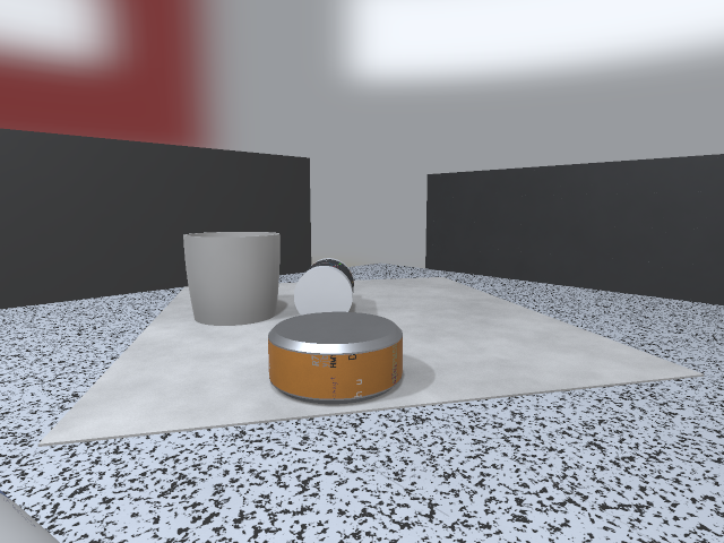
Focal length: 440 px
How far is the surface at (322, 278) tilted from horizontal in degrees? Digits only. 90
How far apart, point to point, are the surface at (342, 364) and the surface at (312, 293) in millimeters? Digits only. 176
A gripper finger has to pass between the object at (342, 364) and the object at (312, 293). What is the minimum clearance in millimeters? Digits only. 88
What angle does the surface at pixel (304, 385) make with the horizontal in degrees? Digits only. 90
